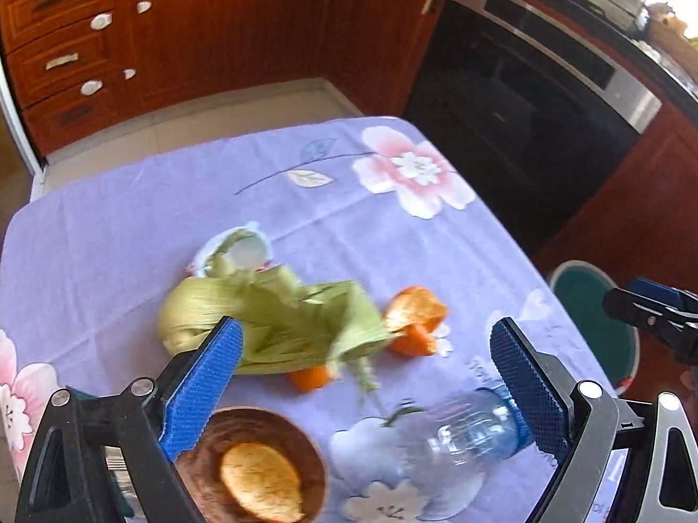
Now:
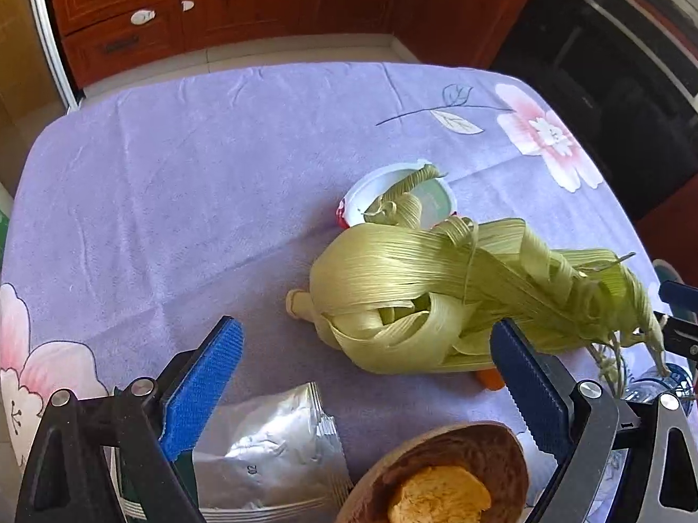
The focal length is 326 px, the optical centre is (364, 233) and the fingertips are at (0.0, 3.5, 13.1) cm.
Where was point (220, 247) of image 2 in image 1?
[125, 297]
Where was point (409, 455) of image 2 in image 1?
[229, 431]
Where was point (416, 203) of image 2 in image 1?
[225, 259]
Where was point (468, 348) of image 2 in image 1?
[263, 358]
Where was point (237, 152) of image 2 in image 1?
[137, 230]
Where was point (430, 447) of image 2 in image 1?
[242, 427]
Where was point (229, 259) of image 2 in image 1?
[130, 304]
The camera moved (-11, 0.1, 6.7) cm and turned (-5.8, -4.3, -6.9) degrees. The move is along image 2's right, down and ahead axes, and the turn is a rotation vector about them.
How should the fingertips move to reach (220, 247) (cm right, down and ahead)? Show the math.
Match in image 1: (125, 297)
Lens distortion: too large to triangulate
Estimated depth ≈ 17.0 cm
Right of the camera ≈ -8.1 cm
Down from the camera ≈ 0.8 cm
Offset = (right, down, depth) − fingertips = (-8.1, 0.8, 17.0) − (0.0, 3.5, 13.1) = (-8.1, -2.7, 3.9) cm
Is that point where the fingertips would close? no
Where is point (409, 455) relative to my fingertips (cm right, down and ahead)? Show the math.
Match in image 1: (229, 431)
Lens distortion: too large to triangulate
Estimated depth ≈ 11.9 cm
Right of the camera ≈ 2.0 cm
Down from the camera ≈ 9.9 cm
Offset = (right, down, depth) − fingertips = (2.0, 9.9, 11.9) − (0.0, 3.5, 13.1) = (2.0, 6.4, -1.2) cm
Is that point where the fingertips would close? no
